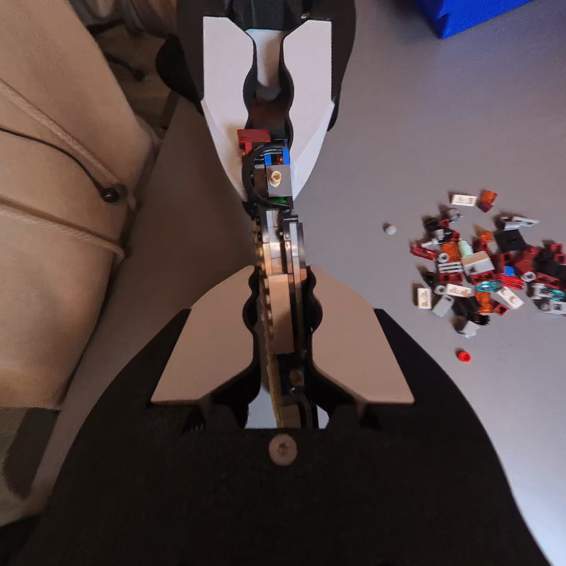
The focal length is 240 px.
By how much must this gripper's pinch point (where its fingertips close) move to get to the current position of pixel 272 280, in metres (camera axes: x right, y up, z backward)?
(-0.005, -0.007, 0.029)

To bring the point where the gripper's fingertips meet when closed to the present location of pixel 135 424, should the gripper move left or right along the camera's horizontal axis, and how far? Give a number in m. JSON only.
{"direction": "left", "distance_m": 0.035}

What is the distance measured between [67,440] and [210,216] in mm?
245

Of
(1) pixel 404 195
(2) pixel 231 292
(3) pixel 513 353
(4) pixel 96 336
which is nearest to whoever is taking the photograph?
(2) pixel 231 292

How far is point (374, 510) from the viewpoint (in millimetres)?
41

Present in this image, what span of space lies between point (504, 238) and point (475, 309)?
64 millimetres

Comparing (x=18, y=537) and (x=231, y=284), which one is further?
(x=18, y=537)

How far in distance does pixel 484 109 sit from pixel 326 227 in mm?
180

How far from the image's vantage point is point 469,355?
0.176 meters

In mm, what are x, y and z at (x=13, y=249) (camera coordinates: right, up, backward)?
(-191, 24, -168)

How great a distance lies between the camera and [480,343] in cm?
17.9

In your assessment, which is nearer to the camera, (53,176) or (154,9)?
(53,176)

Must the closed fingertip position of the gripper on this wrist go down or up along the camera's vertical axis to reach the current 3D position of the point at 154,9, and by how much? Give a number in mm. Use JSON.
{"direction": "up", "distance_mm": 280}

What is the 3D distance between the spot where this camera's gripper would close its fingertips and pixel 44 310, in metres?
0.200

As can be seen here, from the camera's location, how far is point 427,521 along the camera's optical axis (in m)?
0.040

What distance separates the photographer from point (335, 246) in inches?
8.46

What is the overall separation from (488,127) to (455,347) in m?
0.199

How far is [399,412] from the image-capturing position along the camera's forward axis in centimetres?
6.0

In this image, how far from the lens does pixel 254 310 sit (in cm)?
10.4

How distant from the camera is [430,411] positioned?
0.060 m

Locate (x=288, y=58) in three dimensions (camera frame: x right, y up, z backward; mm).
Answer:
(3, 121, -128)

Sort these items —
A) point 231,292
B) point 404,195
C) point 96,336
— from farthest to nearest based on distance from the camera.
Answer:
point 96,336 > point 404,195 > point 231,292

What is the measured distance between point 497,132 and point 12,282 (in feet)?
1.348

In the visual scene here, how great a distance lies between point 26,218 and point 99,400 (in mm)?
188

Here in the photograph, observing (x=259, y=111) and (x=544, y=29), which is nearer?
(x=259, y=111)

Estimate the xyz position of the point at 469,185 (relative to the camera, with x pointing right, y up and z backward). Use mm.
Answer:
(162, 84, -206)

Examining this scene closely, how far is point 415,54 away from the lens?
0.243 m
